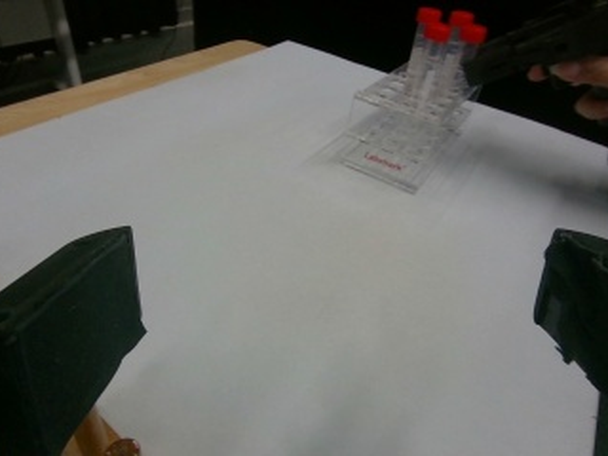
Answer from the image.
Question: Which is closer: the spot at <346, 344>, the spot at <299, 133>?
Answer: the spot at <346, 344>

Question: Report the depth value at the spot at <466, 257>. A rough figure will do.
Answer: approx. 32 centimeters

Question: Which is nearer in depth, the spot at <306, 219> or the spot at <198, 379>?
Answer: the spot at <198, 379>

